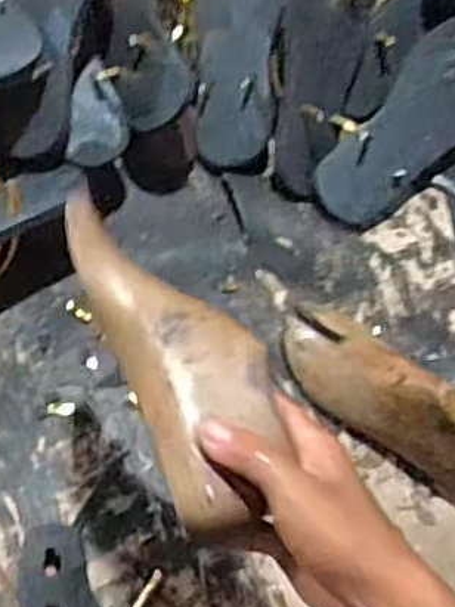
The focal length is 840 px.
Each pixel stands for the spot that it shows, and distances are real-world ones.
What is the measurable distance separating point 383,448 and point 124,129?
1.150 feet

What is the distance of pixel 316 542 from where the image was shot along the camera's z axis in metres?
0.42

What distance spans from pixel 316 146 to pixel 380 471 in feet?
0.97

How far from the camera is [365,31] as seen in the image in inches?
33.21

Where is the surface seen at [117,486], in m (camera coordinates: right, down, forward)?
(-0.089, 0.147, 0.664)

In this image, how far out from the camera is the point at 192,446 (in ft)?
1.51

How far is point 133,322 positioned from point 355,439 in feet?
0.94

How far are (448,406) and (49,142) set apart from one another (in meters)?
0.39

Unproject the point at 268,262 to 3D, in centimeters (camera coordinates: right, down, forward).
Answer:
(3.5, -3.6, 77.5)

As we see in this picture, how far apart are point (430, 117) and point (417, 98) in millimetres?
22

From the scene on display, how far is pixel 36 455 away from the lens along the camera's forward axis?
675 mm

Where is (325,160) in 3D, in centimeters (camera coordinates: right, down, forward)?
(8.7, -12.9, 78.5)

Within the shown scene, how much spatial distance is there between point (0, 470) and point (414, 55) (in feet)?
1.74

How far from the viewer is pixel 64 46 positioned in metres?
0.70

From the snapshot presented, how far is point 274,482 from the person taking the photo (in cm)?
43.5

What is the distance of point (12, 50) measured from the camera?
0.66 meters

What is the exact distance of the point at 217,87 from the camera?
2.621 feet

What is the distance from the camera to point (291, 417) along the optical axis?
0.49 m
